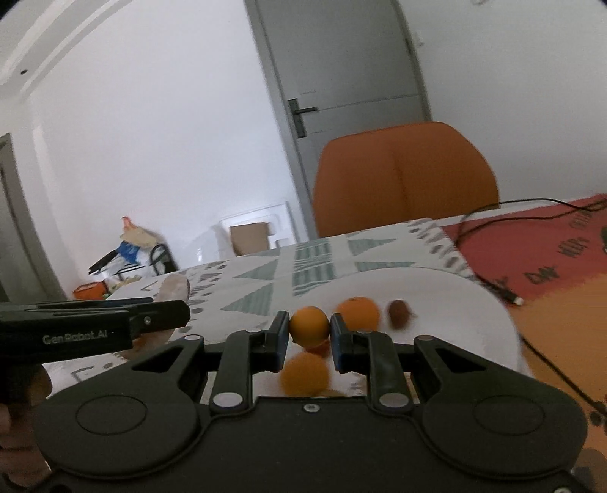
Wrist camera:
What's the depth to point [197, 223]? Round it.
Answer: Approximately 1.78 meters
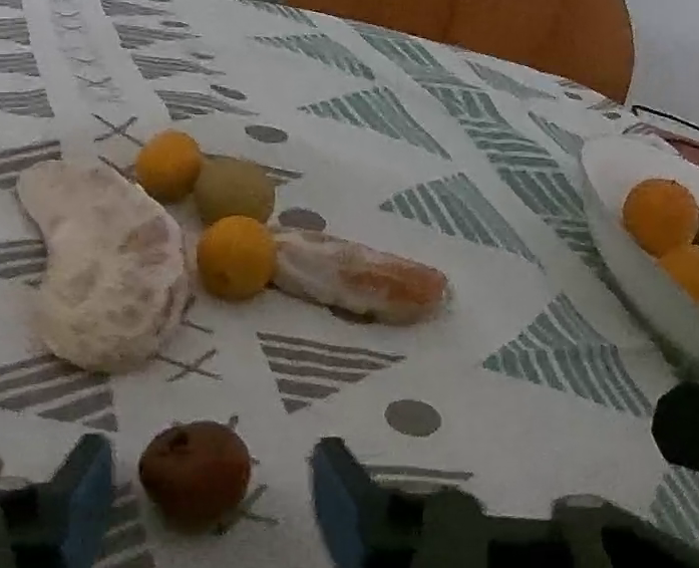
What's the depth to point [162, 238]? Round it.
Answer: Approximately 0.21 meters
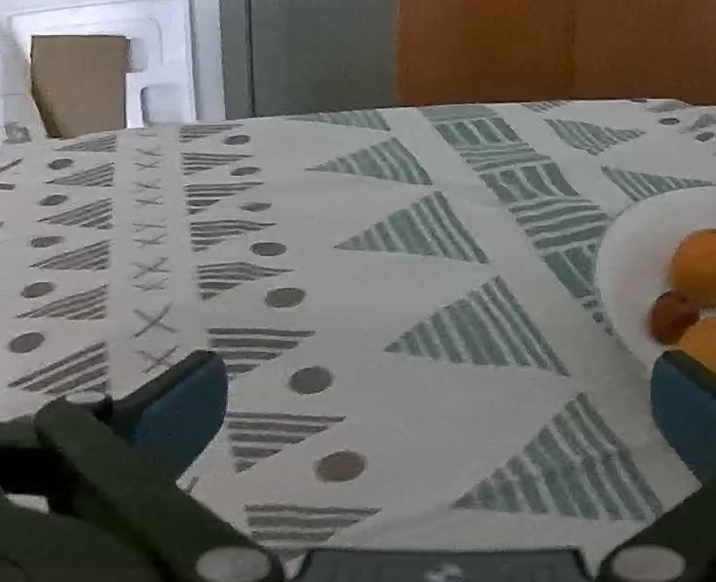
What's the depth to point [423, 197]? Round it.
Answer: Approximately 0.41 meters
